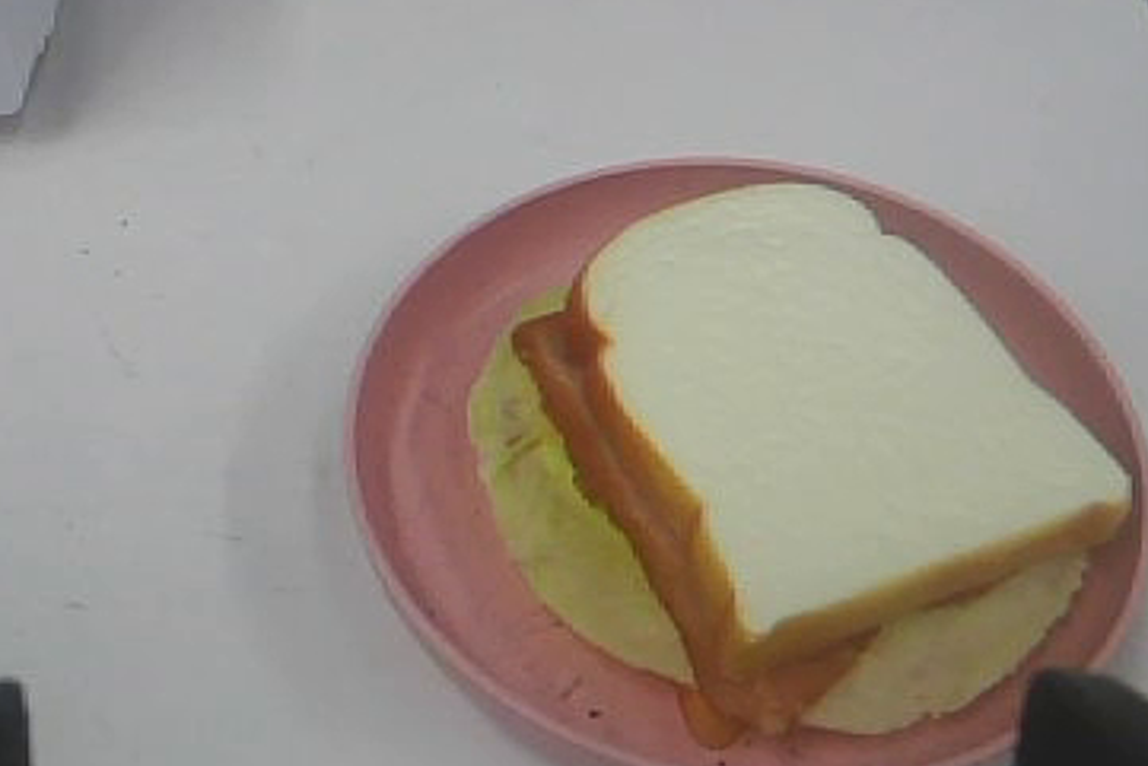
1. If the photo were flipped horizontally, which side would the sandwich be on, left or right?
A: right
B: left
B
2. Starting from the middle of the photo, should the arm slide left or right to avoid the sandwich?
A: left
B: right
A
